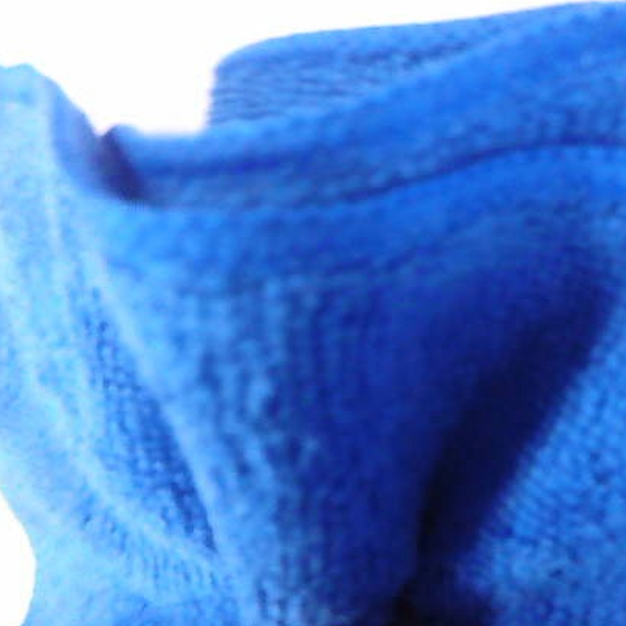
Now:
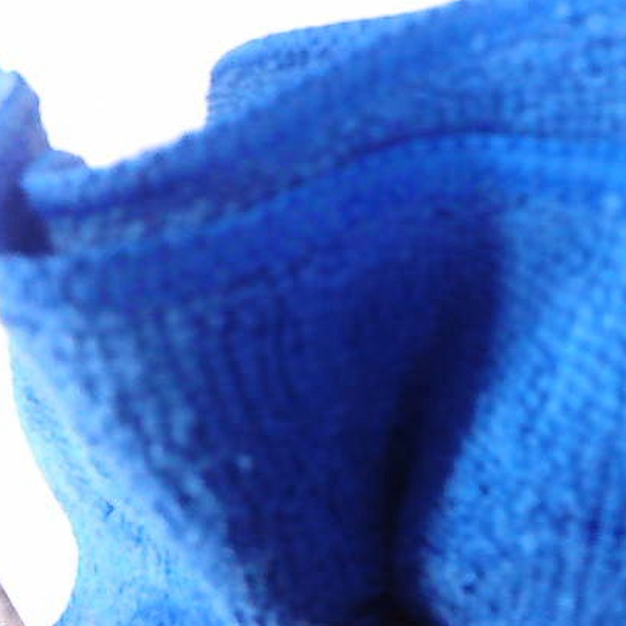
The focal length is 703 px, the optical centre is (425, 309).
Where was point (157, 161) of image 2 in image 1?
moved
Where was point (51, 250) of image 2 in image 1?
moved
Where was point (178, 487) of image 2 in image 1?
moved
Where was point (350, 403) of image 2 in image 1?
moved
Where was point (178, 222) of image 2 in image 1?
moved
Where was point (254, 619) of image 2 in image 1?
moved
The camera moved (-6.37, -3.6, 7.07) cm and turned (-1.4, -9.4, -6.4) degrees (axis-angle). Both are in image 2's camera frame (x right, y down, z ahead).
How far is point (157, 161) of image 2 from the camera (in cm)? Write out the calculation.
Match in image 1: it moved, so can't triangulate
Estimated depth ≈ 5.6 cm
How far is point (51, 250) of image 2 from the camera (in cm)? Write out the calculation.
Match in image 1: it moved, so can't triangulate
Estimated depth ≈ 5.7 cm
